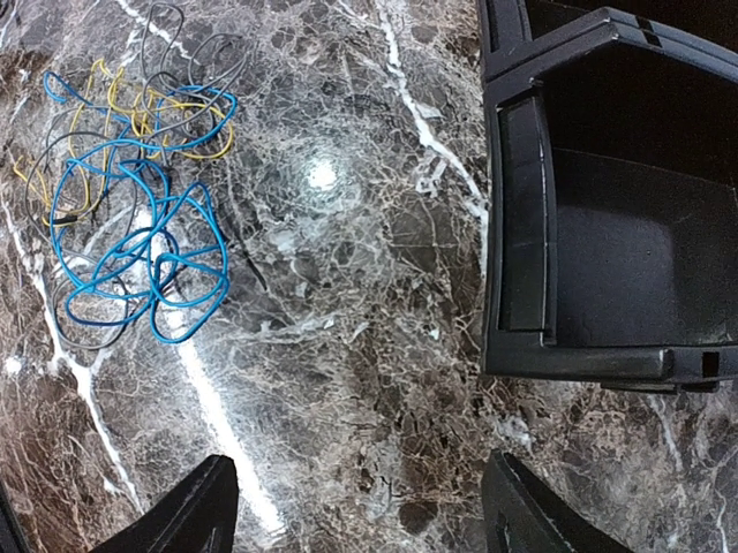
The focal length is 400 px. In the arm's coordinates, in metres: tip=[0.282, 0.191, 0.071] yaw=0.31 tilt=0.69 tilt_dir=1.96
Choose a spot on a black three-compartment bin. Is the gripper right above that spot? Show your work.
Black three-compartment bin: pixel (611, 104)
Where the gripper would land: (370, 439)
Offset right in the image ≈ 0.106 m
Offset up in the image ≈ 0.131 m
Image right, in the arm's axes = (cos(yaw), sin(yaw)) = (cos(0.31), sin(0.31)) = (0.952, 0.305)
Image up, in the arm's axes = (-sin(yaw), cos(yaw)) = (-0.305, 0.952)
Move = offset right · image right + offset up · image up = 0.106 · (0.952, 0.305) + 0.131 · (-0.305, 0.952) = (0.061, 0.157) m
Target = tip + move = (0.282, 0.191) + (0.061, 0.157) = (0.343, 0.348) m
Distance to move = √(0.061² + 0.157²) = 0.168 m
Lined up (within 0.02 m)? 0.168 ≥ 0.02, so no
